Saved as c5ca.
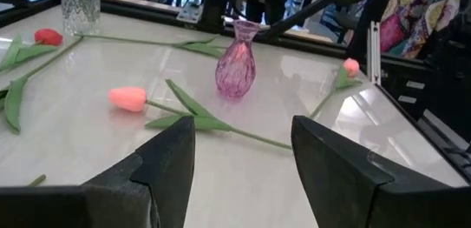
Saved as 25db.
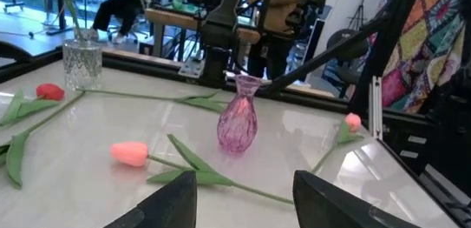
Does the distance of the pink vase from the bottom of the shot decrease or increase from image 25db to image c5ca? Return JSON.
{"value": "increase"}

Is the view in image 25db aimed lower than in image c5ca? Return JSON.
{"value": "no"}

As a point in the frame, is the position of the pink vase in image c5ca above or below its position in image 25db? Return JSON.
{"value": "above"}

